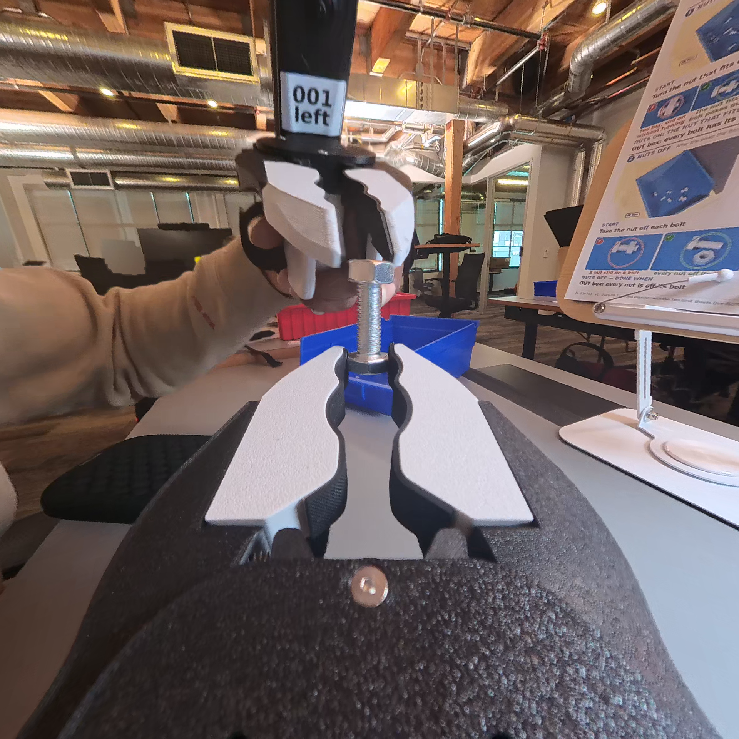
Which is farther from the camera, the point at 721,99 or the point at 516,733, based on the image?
the point at 721,99

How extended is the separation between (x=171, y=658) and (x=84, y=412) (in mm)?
3219

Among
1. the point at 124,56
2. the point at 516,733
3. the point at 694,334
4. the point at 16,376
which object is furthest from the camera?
the point at 124,56

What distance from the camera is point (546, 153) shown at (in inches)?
173.92

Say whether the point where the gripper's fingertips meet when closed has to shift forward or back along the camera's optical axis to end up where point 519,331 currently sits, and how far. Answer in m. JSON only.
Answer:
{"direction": "forward", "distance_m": 4.309}

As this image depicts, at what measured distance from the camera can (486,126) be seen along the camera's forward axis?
395.5 centimetres

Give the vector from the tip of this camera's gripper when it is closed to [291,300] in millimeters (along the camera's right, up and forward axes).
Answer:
(-72, 56, 144)

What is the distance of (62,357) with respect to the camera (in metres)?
0.274

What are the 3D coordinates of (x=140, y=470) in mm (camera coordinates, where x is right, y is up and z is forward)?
(-238, -105, 322)

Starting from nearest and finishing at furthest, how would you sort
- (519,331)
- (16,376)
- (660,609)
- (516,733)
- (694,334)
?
(516,733)
(660,609)
(16,376)
(694,334)
(519,331)

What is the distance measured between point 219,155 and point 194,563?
6.222m

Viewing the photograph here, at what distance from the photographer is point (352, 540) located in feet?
0.834

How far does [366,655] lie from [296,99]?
0.254 meters

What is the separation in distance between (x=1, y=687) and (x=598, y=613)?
300 millimetres

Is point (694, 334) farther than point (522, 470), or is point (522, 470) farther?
point (694, 334)

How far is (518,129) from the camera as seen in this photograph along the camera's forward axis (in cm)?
368.8

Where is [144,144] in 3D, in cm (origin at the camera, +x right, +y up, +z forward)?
(-313.8, 314.3, 432.5)

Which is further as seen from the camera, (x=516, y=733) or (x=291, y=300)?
(x=291, y=300)

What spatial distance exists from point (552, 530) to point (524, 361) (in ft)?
2.321

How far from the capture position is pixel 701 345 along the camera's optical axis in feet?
4.931

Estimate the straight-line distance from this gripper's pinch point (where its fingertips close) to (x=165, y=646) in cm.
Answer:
11.5

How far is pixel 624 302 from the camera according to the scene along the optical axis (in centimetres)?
32.6

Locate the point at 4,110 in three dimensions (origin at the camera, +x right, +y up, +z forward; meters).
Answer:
(-4.251, 3.014, 3.610)

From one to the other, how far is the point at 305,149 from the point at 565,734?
8.89 inches

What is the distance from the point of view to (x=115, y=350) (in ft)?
0.959

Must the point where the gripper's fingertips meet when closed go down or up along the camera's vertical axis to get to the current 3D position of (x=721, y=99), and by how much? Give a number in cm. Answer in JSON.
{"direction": "up", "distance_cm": 23.9}

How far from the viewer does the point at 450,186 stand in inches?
169.11
